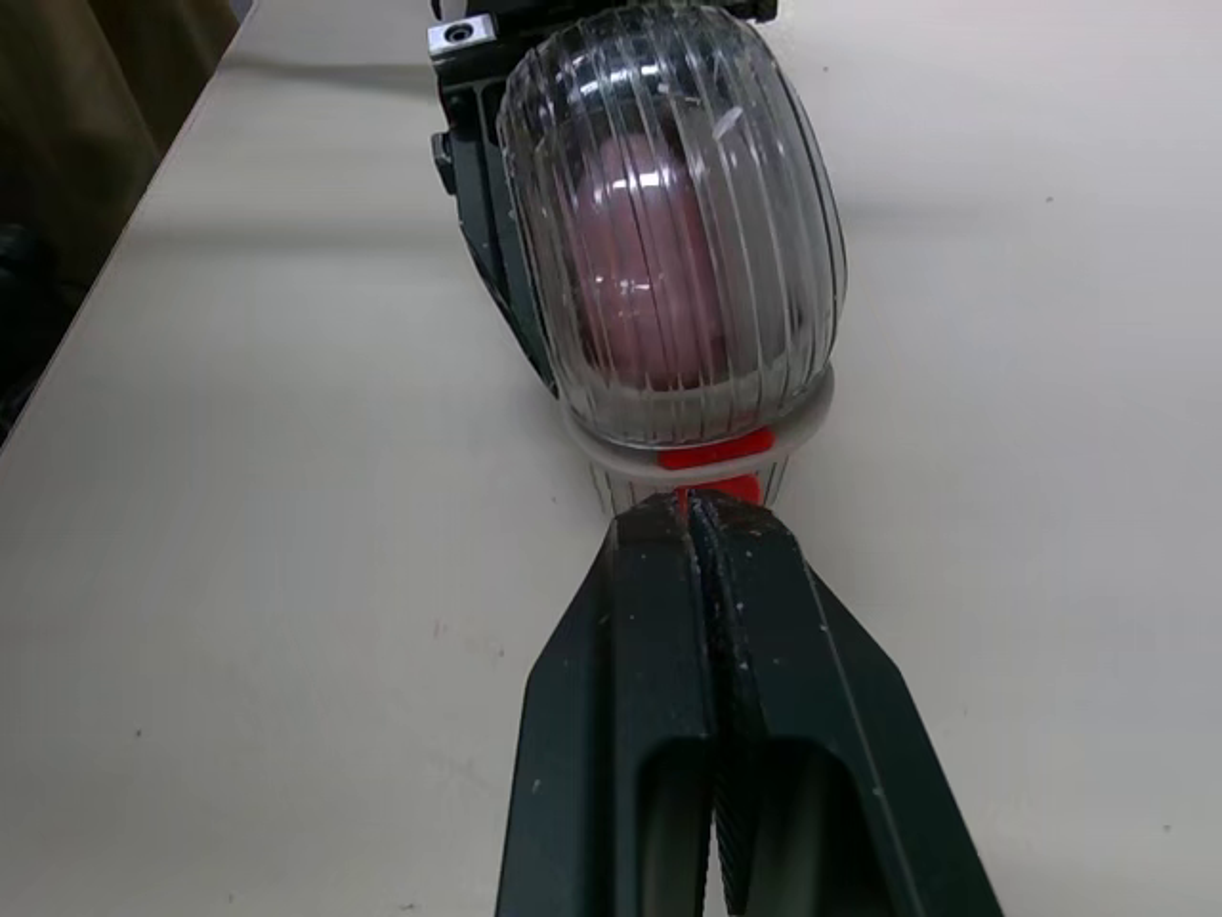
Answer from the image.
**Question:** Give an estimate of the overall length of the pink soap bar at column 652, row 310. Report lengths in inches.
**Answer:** 1.4

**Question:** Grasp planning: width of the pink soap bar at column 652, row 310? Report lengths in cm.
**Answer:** 1.9

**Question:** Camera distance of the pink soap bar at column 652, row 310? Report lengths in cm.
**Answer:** 10.8

